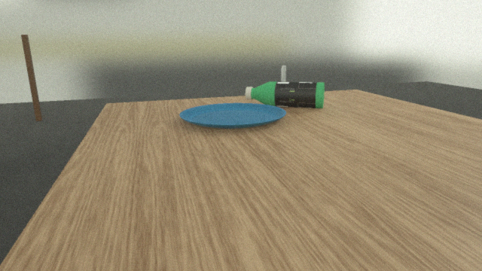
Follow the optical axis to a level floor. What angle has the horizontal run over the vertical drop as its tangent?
75 degrees
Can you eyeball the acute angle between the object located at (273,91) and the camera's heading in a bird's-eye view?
73 degrees
